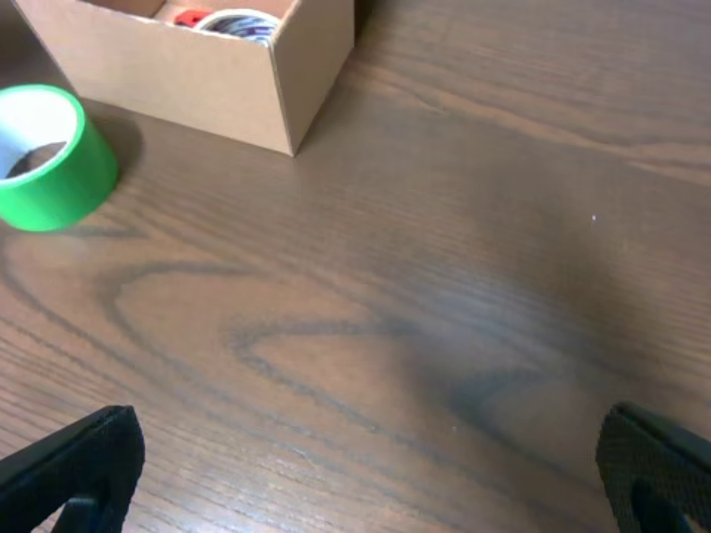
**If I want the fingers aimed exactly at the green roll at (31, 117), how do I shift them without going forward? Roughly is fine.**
Left by 0.24 m, then up by 0.03 m.

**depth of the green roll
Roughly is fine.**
0.34 m.

